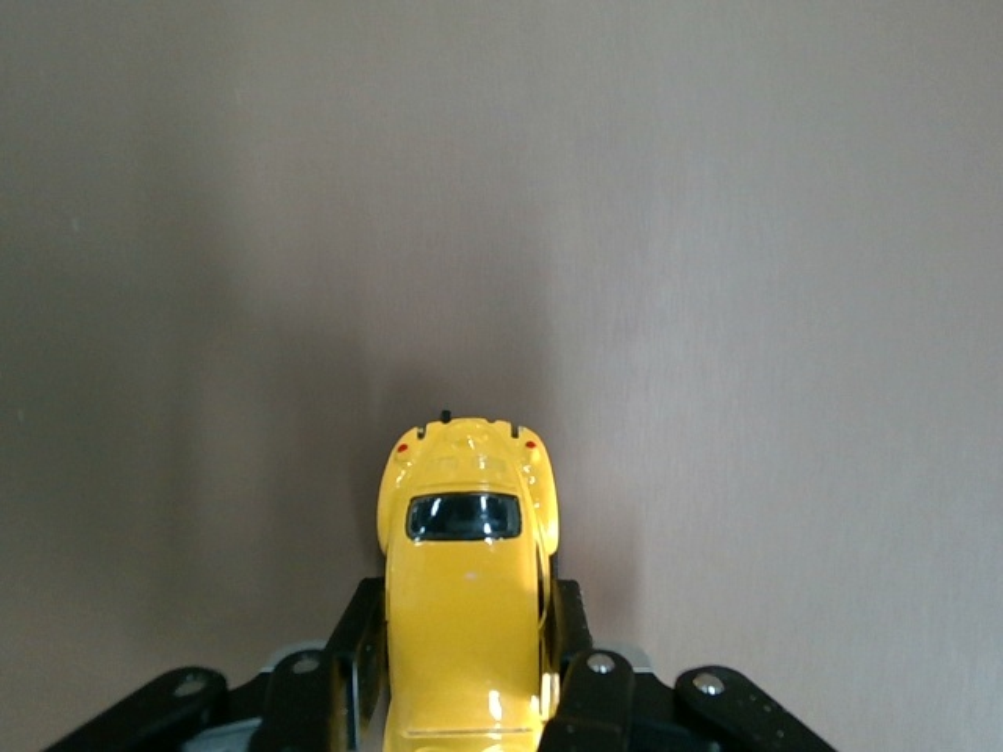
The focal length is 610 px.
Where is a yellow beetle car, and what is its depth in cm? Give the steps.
Position in the image: (467, 494)
Edge pixels: (386, 582), (549, 582)
Size in the image = 549 - 386 = 163 px
Real size ≈ 3.8 cm
Distance = focal length × real size / size in the image = 610 × 3.8 / 163 = 14.2 cm
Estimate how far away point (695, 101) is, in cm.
16.5
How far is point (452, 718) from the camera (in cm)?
13.1
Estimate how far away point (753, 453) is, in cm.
16.8
